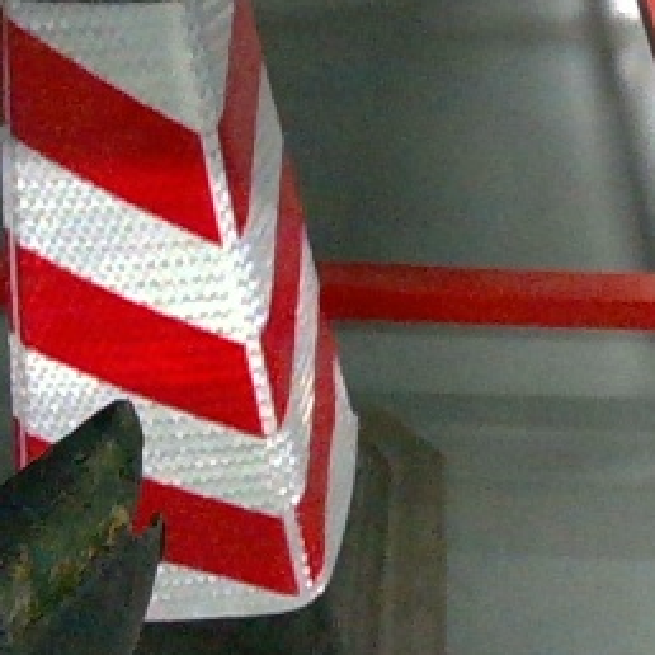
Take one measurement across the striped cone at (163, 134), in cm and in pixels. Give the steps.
Physical size: about 16.4 cm
Opposite edges: (2, 175), (273, 107)
Size in pixels = sqrt((273 - 2)^2 + (175 - 107)^2) = 279 px
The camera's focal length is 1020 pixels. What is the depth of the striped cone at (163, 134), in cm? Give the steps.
Depth = focal length * physical size / size in pixels = 1020 * 16.4 / 279 = 60.0 cm
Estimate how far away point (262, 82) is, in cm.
64.3
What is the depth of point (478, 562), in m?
0.856
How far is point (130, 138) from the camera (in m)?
0.541
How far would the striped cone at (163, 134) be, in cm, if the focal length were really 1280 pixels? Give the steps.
Depth = focal length * physical size / size in pixels = 1280 * 16.4 / 279 = 75.2 cm
